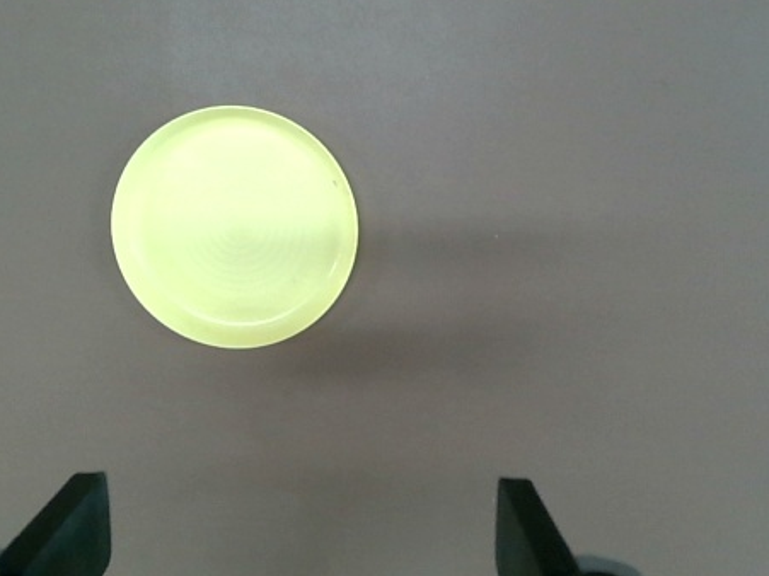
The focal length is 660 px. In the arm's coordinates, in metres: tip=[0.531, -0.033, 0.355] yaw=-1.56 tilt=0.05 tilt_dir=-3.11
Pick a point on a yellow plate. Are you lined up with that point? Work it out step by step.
Yellow plate: at (236, 224)
Where the gripper would land: (332, 251)
Offset right in the image ≈ -0.074 m
Offset up in the image ≈ 0.023 m
Image right, in the arm's axes = (cos(yaw), sin(yaw)) = (cos(-1.56), sin(-1.56)) = (0.011, -1.000)
Image up, in the arm's axes = (-sin(yaw), cos(yaw)) = (1.000, 0.011)
Move = offset right × image right + offset up × image up = -0.074 × (0.011, -1.000) + 0.023 × (1.000, 0.011) = (0.022, 0.074) m
Target = tip + move = (0.531, -0.033) + (0.022, 0.074) = (0.553, 0.041) m
Distance to move = √(0.022² + 0.074²) = 0.077 m
Lined up (within 0.02 m)? 0.077 ≥ 0.02, so no
